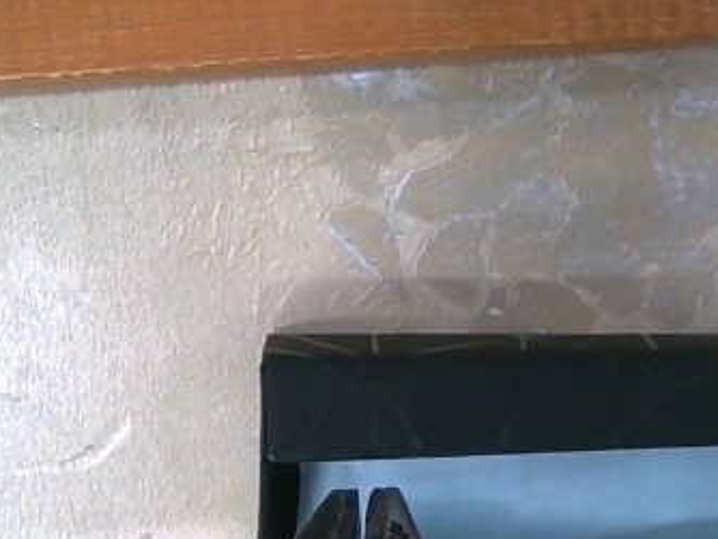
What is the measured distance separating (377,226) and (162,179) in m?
0.044

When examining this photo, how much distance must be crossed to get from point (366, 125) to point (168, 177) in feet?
0.135

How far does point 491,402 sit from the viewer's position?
0.491ft

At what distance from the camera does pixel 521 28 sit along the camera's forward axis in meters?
0.153

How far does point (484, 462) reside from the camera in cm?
18.1

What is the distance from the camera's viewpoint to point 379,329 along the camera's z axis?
178 mm

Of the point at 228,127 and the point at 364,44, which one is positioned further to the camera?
the point at 228,127

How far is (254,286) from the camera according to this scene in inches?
6.91

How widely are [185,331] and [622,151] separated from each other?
100 mm

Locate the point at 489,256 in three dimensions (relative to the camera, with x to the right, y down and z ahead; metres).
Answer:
(0.028, -0.003, 0.179)

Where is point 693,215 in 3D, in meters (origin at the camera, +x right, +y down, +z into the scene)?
(0.074, -0.012, 0.183)

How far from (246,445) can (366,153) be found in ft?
0.217

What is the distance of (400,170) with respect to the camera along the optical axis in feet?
0.581

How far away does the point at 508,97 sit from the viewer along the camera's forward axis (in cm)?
17.8

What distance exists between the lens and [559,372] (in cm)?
15.3

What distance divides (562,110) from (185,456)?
0.108 meters

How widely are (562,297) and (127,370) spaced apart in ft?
0.307

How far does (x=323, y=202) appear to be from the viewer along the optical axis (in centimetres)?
17.6

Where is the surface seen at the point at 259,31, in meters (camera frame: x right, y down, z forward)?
(-0.017, -0.040, 0.149)

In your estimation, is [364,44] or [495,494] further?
[495,494]

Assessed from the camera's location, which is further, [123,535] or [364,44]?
[123,535]
